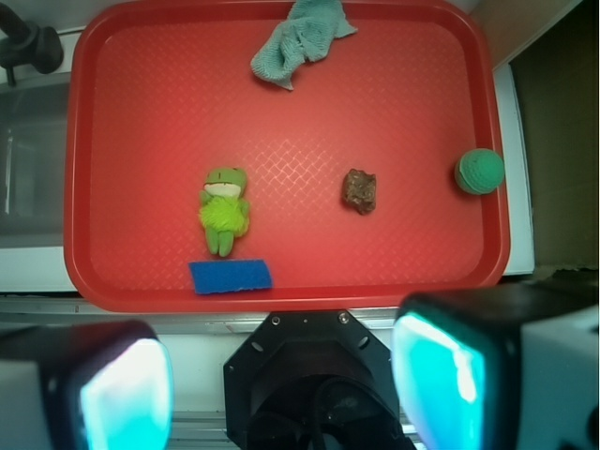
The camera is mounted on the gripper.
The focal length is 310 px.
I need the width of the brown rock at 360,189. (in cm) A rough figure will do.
3 centimetres.
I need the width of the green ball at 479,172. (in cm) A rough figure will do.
4 centimetres.
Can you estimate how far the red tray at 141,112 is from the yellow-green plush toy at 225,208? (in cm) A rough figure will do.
13 centimetres.
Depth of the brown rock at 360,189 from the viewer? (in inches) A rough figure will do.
11 inches.
